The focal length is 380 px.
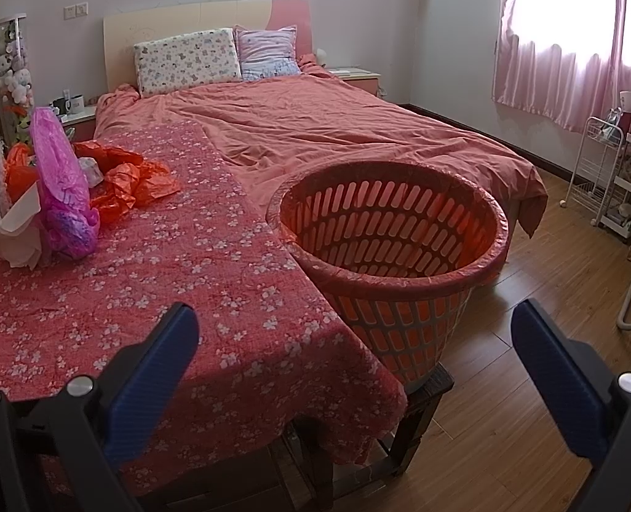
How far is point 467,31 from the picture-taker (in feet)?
8.123

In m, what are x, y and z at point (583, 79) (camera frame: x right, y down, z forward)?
(1.668, -1.059, 1.729)

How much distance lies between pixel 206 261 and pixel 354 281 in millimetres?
133

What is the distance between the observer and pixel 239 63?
2211 mm

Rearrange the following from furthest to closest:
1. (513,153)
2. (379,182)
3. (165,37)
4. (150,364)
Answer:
(165,37)
(513,153)
(379,182)
(150,364)

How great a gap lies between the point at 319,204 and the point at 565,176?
240.4 cm

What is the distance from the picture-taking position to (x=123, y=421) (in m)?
0.071

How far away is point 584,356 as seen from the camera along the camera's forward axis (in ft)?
0.243

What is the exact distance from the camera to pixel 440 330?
39.8 cm

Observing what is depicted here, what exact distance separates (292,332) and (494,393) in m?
0.988

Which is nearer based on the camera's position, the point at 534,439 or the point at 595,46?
the point at 534,439

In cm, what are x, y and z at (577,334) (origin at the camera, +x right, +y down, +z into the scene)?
(94.7, 32.6, 113.4)

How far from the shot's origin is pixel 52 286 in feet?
0.959

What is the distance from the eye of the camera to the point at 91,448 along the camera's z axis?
5.6cm

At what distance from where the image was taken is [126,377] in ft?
0.256

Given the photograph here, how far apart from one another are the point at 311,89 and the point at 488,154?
1.196 metres

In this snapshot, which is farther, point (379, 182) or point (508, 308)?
point (508, 308)

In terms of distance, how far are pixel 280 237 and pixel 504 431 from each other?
921 mm

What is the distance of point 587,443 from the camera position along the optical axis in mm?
62

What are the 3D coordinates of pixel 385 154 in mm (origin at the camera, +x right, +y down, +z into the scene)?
(224, -326, 1176)

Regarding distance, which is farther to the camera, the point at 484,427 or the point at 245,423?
the point at 484,427

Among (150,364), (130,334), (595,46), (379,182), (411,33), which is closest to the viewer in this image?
(150,364)

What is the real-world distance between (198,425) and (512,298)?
1367 millimetres
